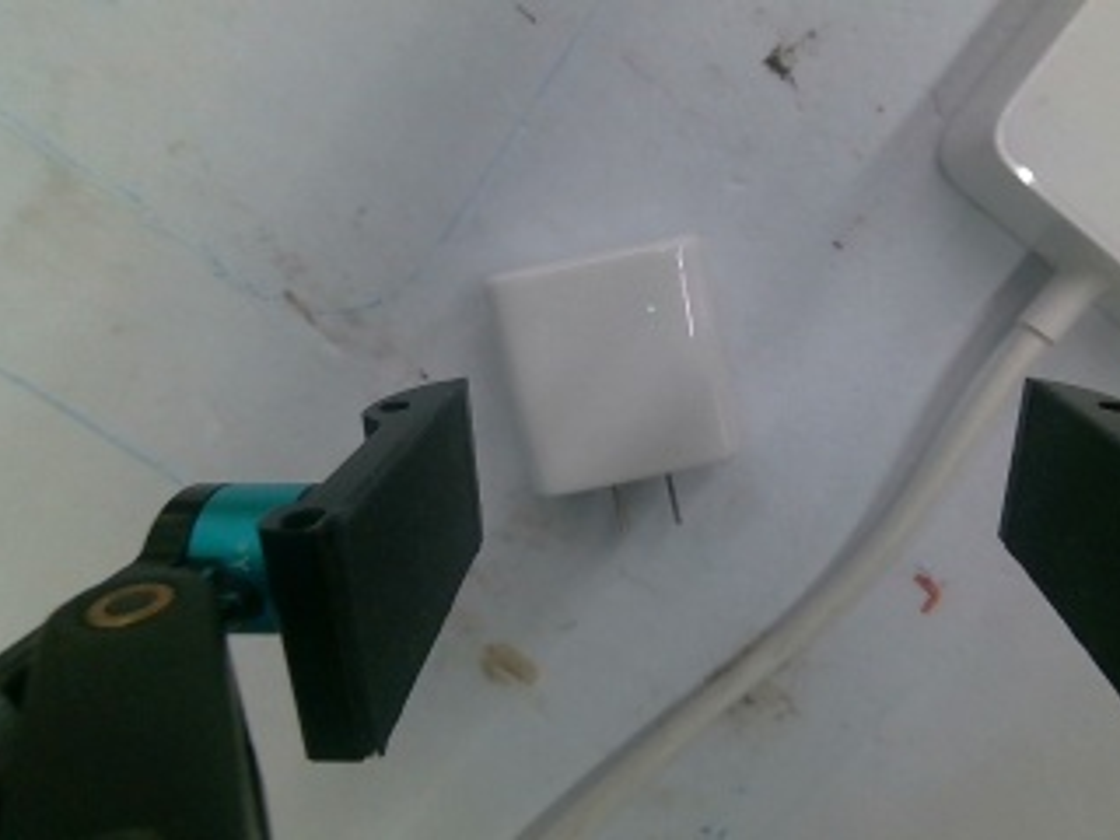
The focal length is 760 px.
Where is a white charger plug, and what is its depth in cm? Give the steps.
Pixel: (617, 362)
Opposite edges: (592, 258), (638, 481)
Size in the image = sqrt((638 - 592)**2 + (481 - 258)**2) = 228 px
Physical size ~ 5.1 cm
Depth = focal length * physical size / size in the image = 760 * 5.1 / 228 = 17.0 cm
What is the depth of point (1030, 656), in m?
0.204
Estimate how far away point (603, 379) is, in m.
0.170
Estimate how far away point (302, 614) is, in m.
0.072
